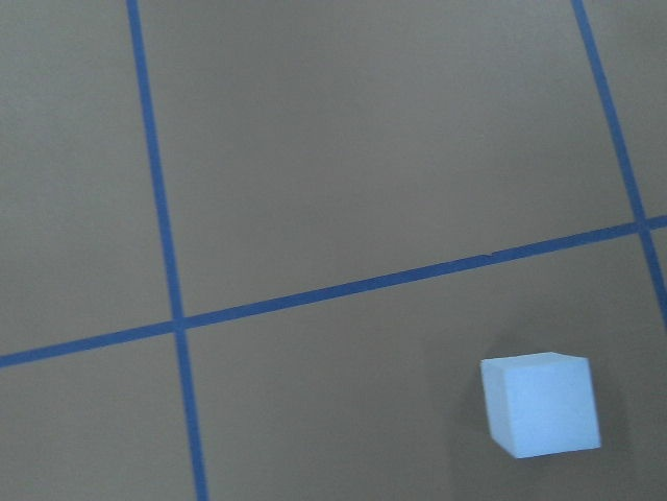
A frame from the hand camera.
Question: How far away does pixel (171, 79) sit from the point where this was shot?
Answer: 17.3 inches

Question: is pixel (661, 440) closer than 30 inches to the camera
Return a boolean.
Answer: True

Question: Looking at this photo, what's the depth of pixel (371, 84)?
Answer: 17.2 inches

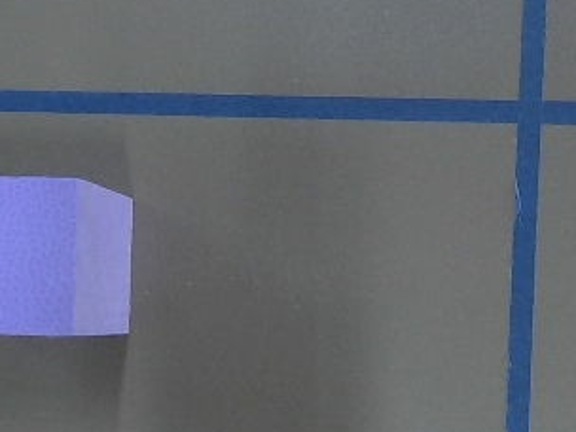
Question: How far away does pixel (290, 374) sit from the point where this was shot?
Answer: 15.1 inches

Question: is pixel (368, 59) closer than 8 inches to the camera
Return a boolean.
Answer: False

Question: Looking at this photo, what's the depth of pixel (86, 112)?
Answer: 16.1 inches

